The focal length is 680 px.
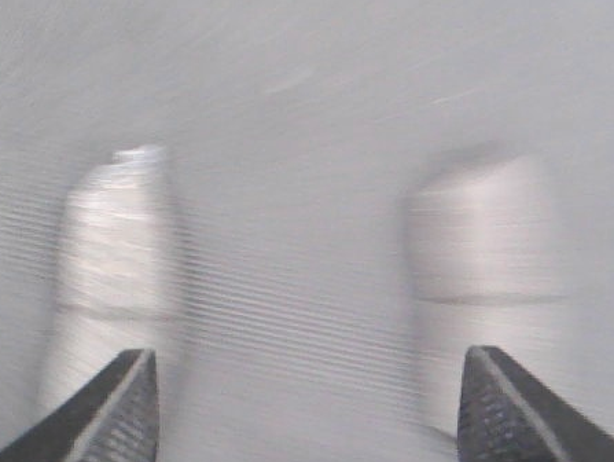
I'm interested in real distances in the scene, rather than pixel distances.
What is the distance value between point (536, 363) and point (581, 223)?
56 mm

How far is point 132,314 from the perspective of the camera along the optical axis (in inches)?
9.35

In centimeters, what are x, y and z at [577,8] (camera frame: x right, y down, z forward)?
(10.5, -8.6, 26.4)

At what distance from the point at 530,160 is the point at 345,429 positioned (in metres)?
0.122

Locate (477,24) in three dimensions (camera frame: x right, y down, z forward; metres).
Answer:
(0.065, -0.079, 0.259)

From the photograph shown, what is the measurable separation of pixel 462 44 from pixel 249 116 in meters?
0.086

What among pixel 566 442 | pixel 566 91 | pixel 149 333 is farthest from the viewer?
pixel 566 91

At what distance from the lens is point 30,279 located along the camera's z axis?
0.236 m

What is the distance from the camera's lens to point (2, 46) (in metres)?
0.241

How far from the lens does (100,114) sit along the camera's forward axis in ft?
0.796

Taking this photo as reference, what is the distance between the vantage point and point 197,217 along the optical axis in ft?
0.797

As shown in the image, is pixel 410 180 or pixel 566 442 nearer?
pixel 566 442

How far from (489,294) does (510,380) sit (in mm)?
142

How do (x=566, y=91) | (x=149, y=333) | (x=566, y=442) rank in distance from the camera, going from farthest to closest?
(x=566, y=91)
(x=149, y=333)
(x=566, y=442)

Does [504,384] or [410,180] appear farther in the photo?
[410,180]

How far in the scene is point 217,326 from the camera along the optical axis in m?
0.241

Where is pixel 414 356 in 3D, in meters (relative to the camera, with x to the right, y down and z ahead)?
(0.039, 0.046, 0.247)

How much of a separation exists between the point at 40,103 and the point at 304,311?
119 millimetres

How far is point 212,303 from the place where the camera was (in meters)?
0.241

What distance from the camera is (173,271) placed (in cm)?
24.0

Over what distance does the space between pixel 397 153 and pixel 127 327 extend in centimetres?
11.6

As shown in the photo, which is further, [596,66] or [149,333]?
[596,66]

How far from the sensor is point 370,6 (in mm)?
255
